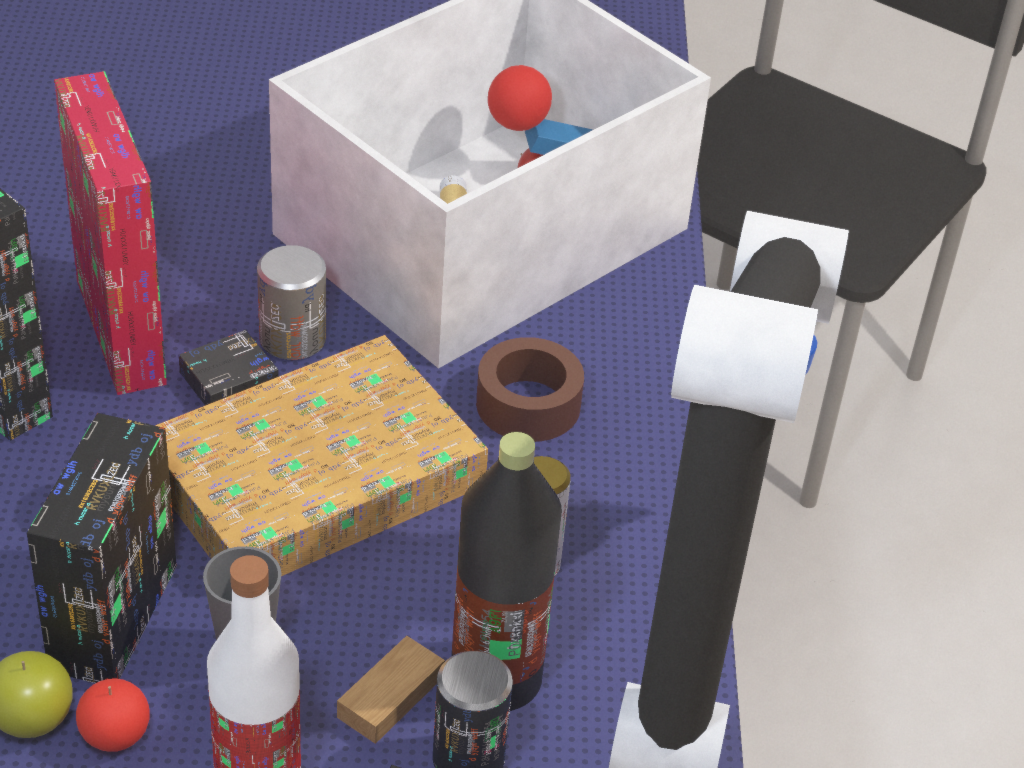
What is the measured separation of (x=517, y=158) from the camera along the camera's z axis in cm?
247.8

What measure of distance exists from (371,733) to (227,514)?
0.902ft

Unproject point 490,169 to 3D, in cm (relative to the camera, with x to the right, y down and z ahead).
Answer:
(-2.7, -26.7, 245.8)

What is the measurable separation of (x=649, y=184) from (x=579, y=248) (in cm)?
11.5

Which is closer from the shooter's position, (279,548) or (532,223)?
(279,548)

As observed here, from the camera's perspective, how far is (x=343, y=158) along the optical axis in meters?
2.148

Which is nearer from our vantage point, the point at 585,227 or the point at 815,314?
the point at 815,314

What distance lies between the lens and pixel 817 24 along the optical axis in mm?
4184

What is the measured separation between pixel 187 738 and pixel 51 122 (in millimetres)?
975

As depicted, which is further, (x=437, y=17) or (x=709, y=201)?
(x=709, y=201)

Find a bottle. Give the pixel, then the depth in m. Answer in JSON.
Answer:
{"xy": [254, 680], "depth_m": 1.610}

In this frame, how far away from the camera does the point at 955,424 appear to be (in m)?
3.310

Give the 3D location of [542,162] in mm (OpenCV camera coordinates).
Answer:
(33, -237, 2114)

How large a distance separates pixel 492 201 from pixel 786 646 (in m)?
1.115

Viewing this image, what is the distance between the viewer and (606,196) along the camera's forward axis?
2236 mm

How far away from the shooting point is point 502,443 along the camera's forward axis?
5.482 feet

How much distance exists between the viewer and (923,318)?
3.296 meters

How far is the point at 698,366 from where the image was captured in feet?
4.510
